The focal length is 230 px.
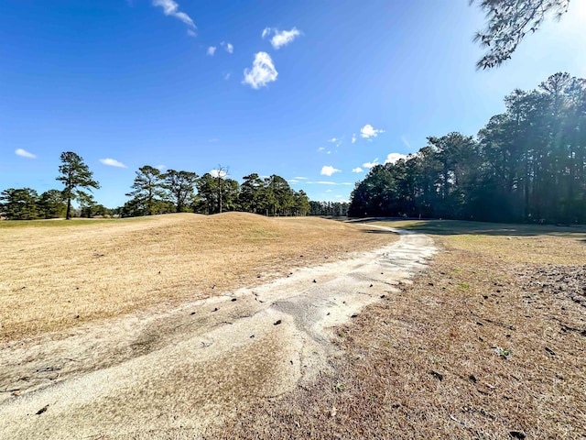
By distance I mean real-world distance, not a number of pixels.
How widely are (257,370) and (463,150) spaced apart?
46.7m

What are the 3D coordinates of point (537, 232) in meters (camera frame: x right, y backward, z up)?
(19.37, -18.44, -0.98)

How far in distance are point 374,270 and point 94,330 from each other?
6.31 meters

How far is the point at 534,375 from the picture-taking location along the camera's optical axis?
238 cm

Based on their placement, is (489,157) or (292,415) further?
(489,157)

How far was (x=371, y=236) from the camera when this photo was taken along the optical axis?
17922 millimetres

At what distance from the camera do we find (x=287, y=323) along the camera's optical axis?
3613 millimetres

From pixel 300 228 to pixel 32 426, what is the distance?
1744cm

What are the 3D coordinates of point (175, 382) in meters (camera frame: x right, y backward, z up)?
(-1.17, -2.32, -1.62)

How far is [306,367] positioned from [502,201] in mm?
41186

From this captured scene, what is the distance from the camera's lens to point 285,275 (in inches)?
247

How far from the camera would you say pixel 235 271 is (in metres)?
6.57

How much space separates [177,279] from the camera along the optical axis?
5.82 m

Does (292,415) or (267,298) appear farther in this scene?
(267,298)

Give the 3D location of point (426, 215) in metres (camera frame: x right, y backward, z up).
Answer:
(26.13, -45.72, 0.81)

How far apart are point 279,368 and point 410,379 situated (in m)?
1.34

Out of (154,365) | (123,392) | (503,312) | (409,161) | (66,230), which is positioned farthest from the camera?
(409,161)

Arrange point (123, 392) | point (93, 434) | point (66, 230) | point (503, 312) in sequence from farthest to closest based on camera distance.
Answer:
point (66, 230) > point (503, 312) > point (123, 392) > point (93, 434)

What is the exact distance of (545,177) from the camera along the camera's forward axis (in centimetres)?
2838

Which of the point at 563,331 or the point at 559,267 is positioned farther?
the point at 559,267

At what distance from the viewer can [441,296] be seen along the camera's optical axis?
15.4ft

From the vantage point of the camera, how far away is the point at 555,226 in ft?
75.0

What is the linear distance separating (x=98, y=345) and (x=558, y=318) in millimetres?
6728
